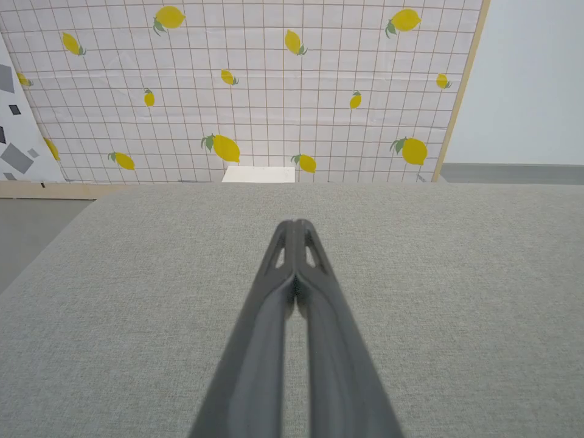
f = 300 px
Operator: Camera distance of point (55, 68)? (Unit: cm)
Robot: The camera is 78.7 cm from point (55, 68).
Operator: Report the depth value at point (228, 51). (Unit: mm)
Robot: Approximately 775 mm.
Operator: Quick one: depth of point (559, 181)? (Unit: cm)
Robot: Maybe 120.2 cm.
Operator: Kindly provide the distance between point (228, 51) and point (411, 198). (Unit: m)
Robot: That's roughly 0.643 m.
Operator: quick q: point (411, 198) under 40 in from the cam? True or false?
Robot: True
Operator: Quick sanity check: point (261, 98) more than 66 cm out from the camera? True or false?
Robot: True
